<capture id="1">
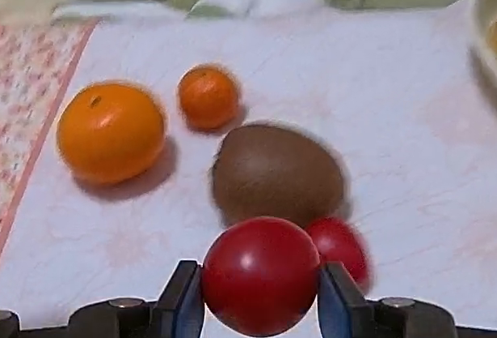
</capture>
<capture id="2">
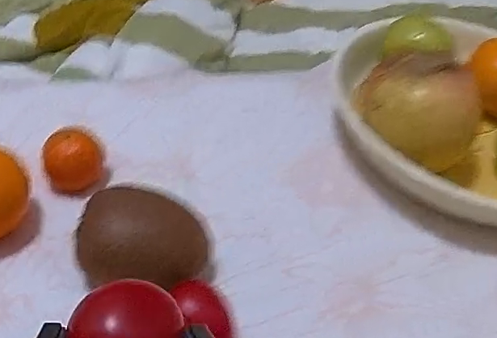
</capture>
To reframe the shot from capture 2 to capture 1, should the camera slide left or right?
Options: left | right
left
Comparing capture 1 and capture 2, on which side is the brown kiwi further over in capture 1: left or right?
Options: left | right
right
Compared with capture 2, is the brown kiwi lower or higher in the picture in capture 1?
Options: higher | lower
higher
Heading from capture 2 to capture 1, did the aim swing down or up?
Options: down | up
down
